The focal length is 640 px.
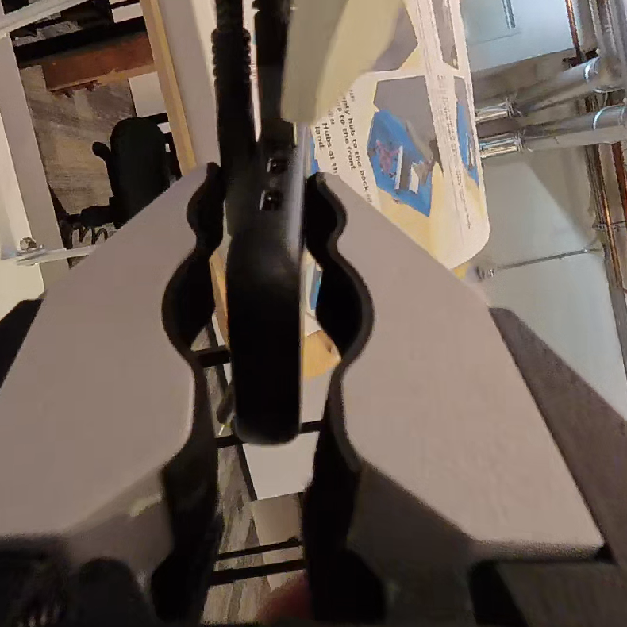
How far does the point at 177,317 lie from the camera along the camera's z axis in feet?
0.312

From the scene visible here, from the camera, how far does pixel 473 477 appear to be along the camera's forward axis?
7.4 cm

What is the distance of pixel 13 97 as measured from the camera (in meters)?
0.467

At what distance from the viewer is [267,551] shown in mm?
3567

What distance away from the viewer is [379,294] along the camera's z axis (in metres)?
0.097

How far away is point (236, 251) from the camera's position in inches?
3.89
